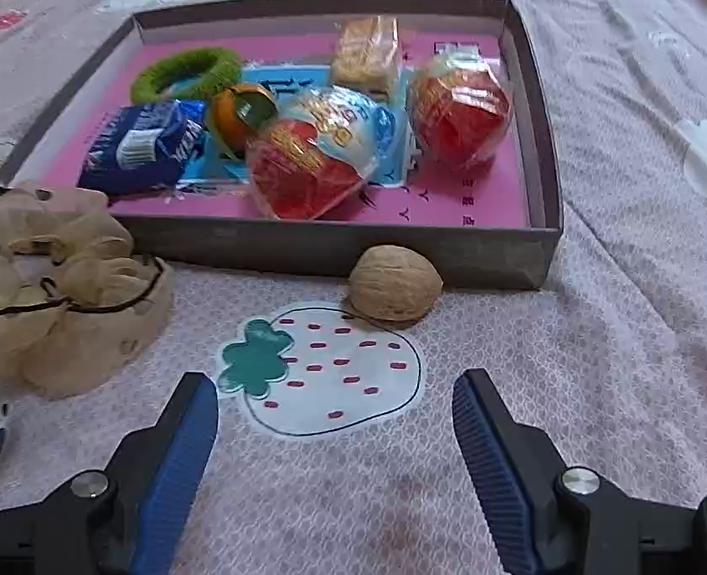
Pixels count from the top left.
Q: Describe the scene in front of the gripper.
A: A gripper with two dark, blue-padded fingers is held over a pale patterned cloth with a strawberry design on it. Ahead is a shallow box with a pink inside, holding a green ring, wrapped snacks, a small orange fruit-like item and two red items in clear wrapping. A walnut sits just in front of the box, and a sheer beige scrunchie-like item lies to the left.
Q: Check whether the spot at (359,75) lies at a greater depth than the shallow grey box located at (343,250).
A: Yes
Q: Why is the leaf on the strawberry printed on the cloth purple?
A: It isn't purple; the leaf is green.
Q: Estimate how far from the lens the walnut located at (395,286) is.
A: Along the camera's viewing axis, the walnut located at (395,286) is 7.4 inches out.
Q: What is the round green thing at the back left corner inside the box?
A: A fuzzy green ring
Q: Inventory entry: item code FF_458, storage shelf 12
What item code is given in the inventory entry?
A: The item code is FF_458.
